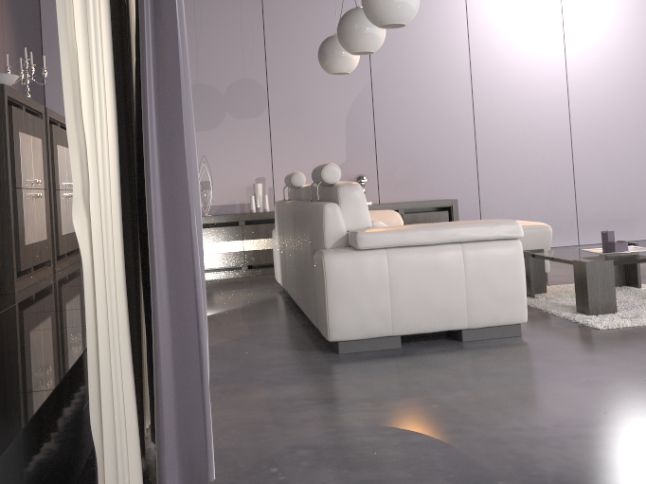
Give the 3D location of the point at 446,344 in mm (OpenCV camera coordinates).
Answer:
(556, 457, 3812)

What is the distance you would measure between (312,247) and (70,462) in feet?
6.42

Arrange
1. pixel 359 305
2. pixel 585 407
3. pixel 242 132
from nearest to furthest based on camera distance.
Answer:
pixel 585 407 < pixel 359 305 < pixel 242 132

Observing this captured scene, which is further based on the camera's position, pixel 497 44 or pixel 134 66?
pixel 497 44

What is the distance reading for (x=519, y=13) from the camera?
26.6 feet

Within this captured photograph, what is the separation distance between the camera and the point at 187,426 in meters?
2.15

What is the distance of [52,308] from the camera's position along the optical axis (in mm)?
3647

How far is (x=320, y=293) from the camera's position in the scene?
3.79 meters

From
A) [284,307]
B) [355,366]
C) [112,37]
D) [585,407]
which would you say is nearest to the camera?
[112,37]

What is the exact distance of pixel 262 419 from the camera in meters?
2.80

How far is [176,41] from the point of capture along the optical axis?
81.2 inches

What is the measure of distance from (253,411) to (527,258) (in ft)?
8.36

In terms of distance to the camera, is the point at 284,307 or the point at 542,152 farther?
the point at 542,152

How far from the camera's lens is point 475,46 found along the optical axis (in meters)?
8.06

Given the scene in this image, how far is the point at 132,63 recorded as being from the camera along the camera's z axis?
8.53 ft

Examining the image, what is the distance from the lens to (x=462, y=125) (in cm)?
809

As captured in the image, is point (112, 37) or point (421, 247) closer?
point (112, 37)

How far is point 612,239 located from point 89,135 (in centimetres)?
353

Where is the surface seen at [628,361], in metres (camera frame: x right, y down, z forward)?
(1.17, 0.45, 3.22)

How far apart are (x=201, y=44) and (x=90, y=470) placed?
19.2 ft

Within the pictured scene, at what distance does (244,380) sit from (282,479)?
1.19m

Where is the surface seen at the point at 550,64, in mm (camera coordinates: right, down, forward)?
(2275, -1763, 8180)

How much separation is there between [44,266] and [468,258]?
2801 mm
